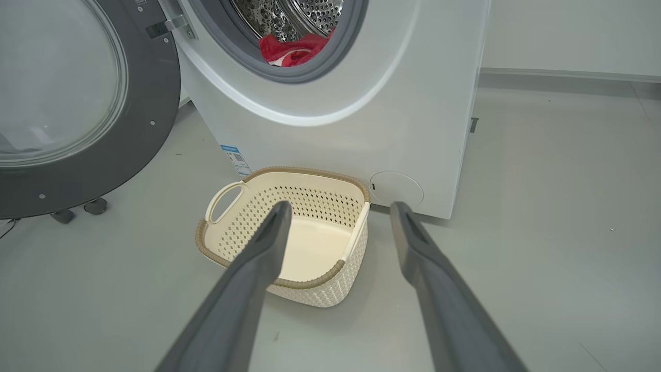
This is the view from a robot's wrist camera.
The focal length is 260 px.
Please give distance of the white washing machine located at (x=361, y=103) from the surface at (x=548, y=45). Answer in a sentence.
The estimated distance from the surface at (x=548, y=45) to the white washing machine located at (x=361, y=103) is 0.704 m.

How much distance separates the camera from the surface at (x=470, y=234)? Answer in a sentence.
Looking through the camera, the surface at (x=470, y=234) is about 0.521 m away.

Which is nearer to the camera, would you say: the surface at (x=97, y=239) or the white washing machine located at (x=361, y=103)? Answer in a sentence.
Of the surface at (x=97, y=239) and the white washing machine located at (x=361, y=103), the shallower in depth is the white washing machine located at (x=361, y=103).

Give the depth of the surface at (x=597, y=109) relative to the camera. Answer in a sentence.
The surface at (x=597, y=109) sits 0.708 m from the camera.

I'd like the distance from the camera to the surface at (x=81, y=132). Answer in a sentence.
The range from the camera to the surface at (x=81, y=132) is 0.389 m.

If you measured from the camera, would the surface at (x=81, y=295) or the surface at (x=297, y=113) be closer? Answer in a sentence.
Comparing how far the surface at (x=81, y=295) and the surface at (x=297, y=113) are from the camera, the nearer is the surface at (x=297, y=113).

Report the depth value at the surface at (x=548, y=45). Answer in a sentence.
The surface at (x=548, y=45) sits 0.704 m from the camera.

